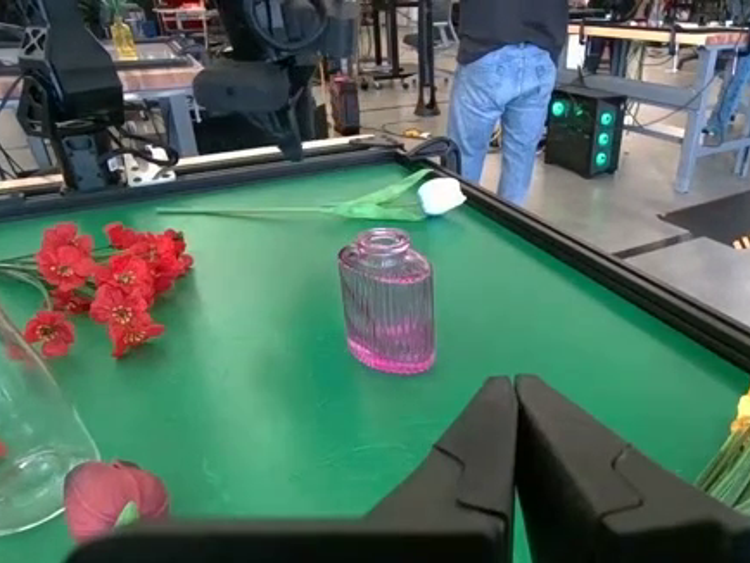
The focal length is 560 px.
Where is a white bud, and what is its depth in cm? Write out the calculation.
Pixel: (441, 196)
Edges: (420, 204), (461, 184)
Size in pixels = sqrt((461 - 420)^2 + (204 - 184)^2) = 46 px
Real size: about 5.1 cm
Distance from the camera = focal length * real size / size in pixels = 560 * 5.1 / 46 = 62.1 cm
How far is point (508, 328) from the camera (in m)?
0.405
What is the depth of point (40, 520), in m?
0.256
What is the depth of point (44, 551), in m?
0.242
